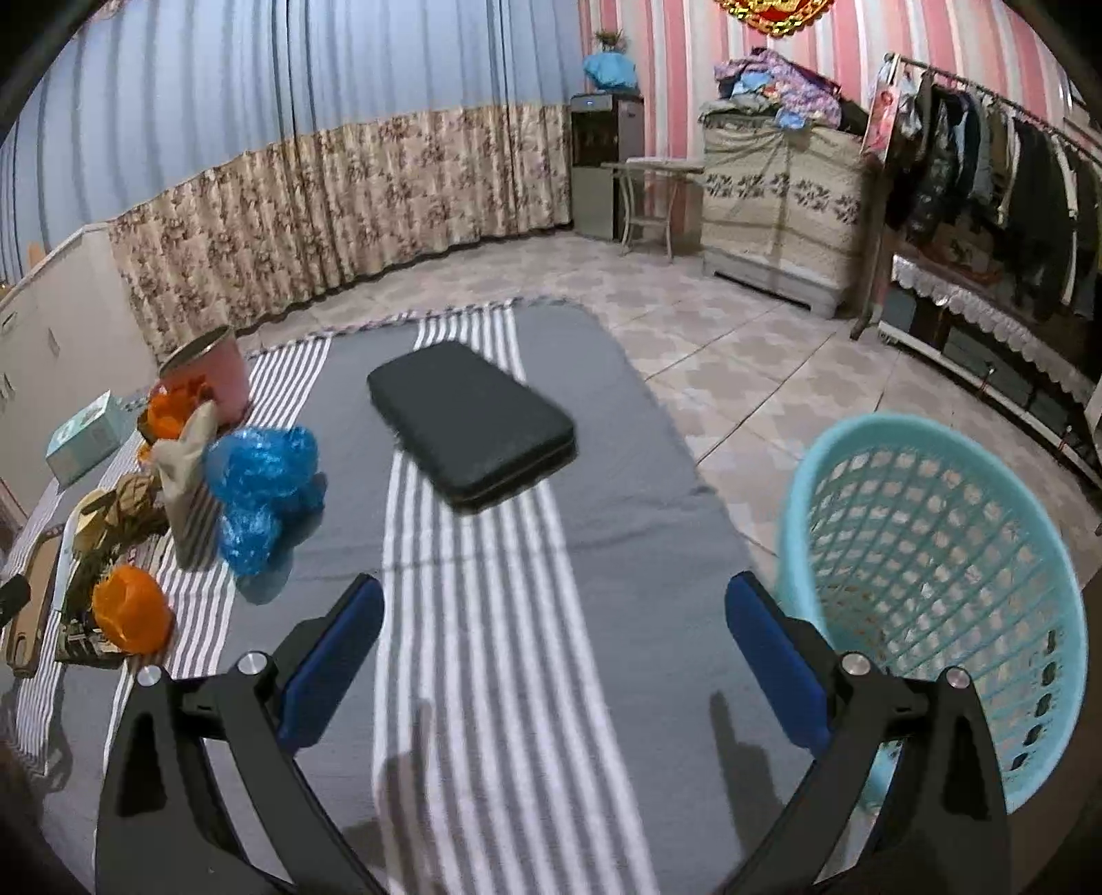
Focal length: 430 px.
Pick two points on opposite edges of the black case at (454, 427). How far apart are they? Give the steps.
Physical size: about 7.9 cm
Endpoints: (411, 456), (521, 383)
Apparent size = sqrt((521 - 411)^2 + (456 - 383)^2) = 132 px
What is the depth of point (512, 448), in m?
0.21
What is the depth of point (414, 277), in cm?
211.2
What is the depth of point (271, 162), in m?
1.37
